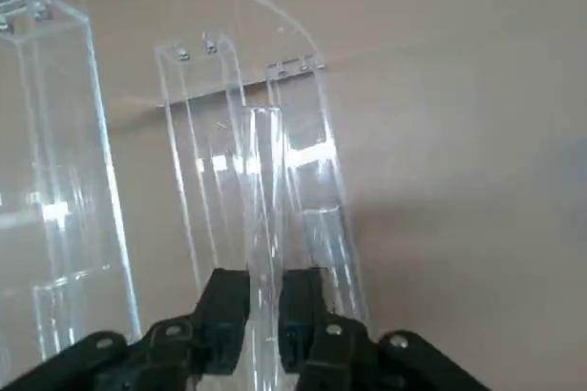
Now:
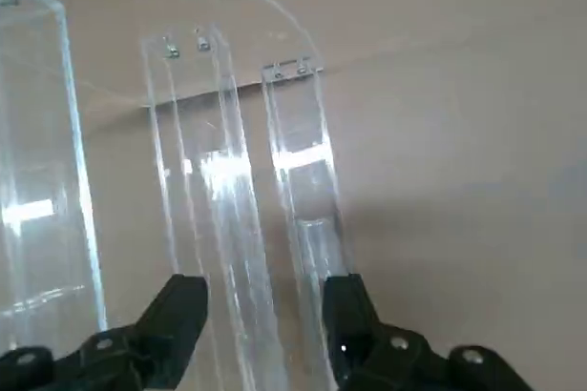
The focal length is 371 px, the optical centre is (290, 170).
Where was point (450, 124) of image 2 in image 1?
[449, 118]
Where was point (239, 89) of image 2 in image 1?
[246, 87]
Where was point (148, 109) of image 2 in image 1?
[163, 108]
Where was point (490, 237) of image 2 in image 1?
[489, 228]
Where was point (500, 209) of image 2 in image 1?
[500, 200]
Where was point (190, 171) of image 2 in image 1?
[203, 168]
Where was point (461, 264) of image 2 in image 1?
[461, 253]
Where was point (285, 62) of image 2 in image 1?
[288, 61]
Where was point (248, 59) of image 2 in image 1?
[254, 60]
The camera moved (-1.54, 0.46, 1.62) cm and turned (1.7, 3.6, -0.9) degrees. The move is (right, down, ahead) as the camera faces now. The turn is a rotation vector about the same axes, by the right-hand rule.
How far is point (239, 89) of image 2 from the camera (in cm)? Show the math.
Same point in image 1: (246, 87)
Lens distortion: small
With the camera's turn undone = (246, 87) rotated by (-1.7, -3.6, 0.9) degrees = (224, 97)
Shift in x = 224 − 239 = -15 px
Pixels from centre = 224 − 290 = -66 px
Depth = (focal length × move right − pixels from centre × move ahead) ÷ shift = (371 × (-1.54) − (-66) × 1.62) ÷ (-15) = (-571.34 − (-106.92)) ÷ (-15) = -464.42 ÷ (-15) = 31.0 cm
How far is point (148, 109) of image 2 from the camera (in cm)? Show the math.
Same point in image 1: (163, 108)
Lens distortion: small
With the camera's turn undone = (163, 108) rotated by (-1.7, -3.6, 0.9) degrees = (138, 116)
Shift in x = 138 − 148 = -10 px
Pixels from centre = 138 − 290 = -152 px
Depth = (focal length × move right − pixels from centre × move ahead) ÷ shift = (371 × (-1.54) − (-152) × 1.62) ÷ (-10) = (-571.34 − (-246.24)) ÷ (-10) = -325.1 ÷ (-10) = 32.5 cm
